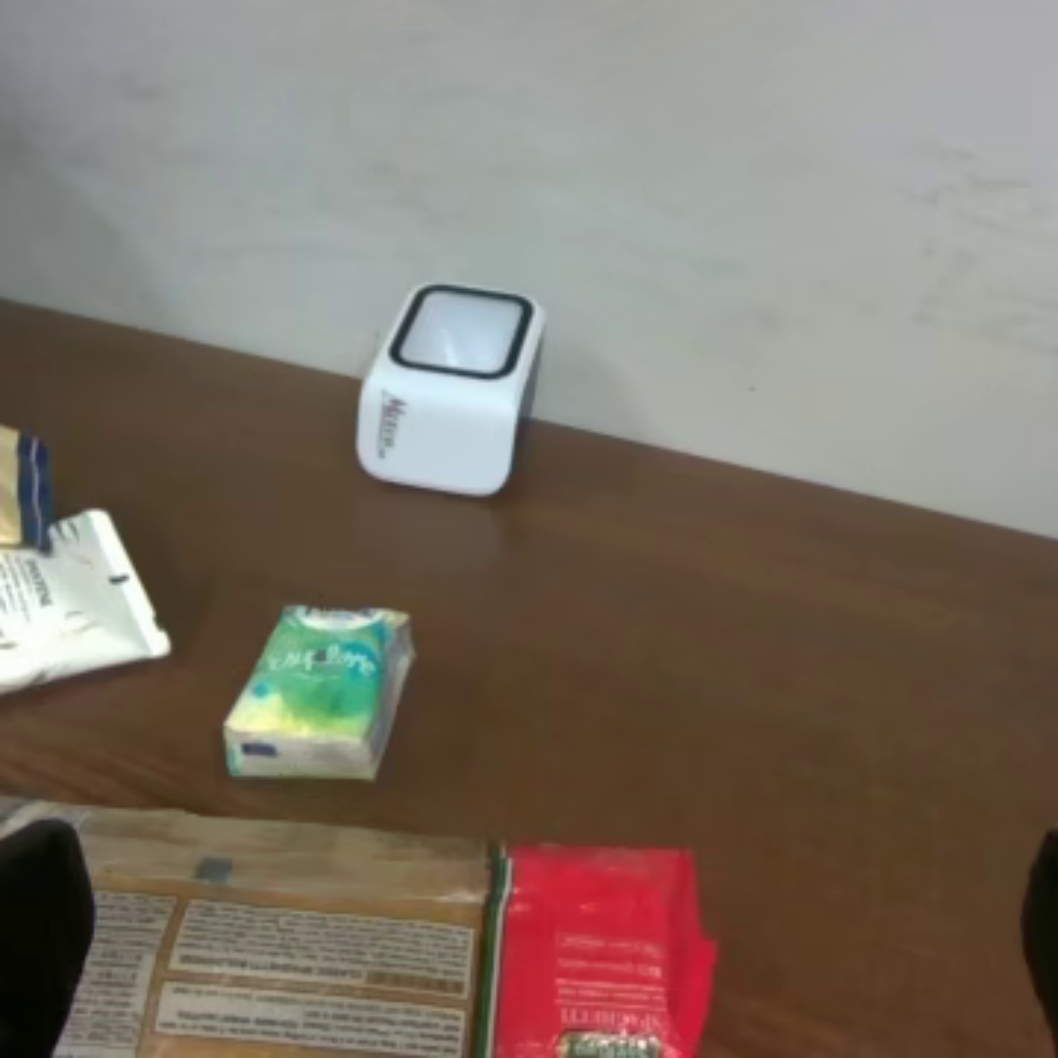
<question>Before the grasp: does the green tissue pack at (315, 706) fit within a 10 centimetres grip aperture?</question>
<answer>Yes</answer>
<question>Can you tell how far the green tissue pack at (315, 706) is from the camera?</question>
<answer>0.33 metres</answer>
